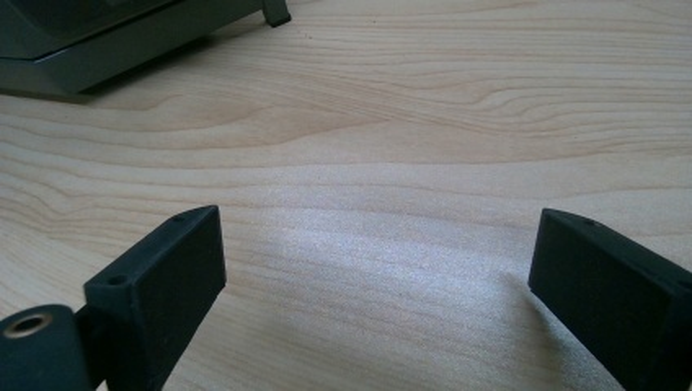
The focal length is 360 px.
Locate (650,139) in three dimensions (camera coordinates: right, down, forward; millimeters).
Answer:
(110, -20, 127)

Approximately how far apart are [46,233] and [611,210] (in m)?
0.20

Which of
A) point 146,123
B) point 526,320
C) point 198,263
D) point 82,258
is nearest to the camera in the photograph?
point 198,263

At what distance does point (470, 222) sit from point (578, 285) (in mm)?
45

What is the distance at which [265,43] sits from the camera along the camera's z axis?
195mm

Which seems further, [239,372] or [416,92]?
[416,92]

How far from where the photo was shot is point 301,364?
0.326ft

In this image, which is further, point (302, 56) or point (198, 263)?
point (302, 56)

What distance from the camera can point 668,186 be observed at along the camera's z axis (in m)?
0.12

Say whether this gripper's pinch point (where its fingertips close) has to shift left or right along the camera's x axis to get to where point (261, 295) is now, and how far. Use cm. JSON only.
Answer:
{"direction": "left", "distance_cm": 3.5}

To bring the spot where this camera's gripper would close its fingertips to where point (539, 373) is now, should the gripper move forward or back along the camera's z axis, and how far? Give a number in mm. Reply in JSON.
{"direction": "back", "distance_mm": 21}

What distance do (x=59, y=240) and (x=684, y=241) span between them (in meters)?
0.21

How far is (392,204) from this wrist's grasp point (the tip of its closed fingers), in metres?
0.01

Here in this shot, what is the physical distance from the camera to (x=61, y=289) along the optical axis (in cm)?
12.3

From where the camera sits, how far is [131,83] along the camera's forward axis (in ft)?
0.62

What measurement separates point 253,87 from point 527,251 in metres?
0.14

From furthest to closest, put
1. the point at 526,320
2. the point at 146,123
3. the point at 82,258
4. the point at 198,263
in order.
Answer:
the point at 146,123 → the point at 82,258 → the point at 526,320 → the point at 198,263

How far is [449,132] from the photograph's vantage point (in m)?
0.14

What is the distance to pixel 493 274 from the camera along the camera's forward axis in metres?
0.11

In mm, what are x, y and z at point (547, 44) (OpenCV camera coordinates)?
(94, -70, 164)

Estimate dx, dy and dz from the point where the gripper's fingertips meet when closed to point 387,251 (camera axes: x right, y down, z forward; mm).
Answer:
(5, 12, 3)

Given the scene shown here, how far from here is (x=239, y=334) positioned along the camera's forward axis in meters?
0.11

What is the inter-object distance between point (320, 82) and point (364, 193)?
0.226ft

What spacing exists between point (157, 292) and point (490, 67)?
0.16 metres

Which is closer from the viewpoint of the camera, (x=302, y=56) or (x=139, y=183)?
(x=139, y=183)

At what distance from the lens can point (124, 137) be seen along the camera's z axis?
0.540ft

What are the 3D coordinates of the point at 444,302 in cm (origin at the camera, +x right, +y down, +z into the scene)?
(2.9, 3.2, 10.4)
